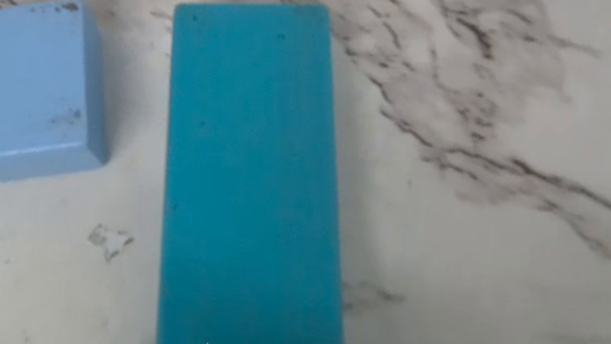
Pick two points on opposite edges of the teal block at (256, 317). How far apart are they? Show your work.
True span ≈ 2.7 cm
Edge pixels: (159, 317), (342, 317)
Apparent span = 342 − 159 = 183 px
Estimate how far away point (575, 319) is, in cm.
10.2
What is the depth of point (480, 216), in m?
0.109
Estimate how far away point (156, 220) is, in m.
0.109
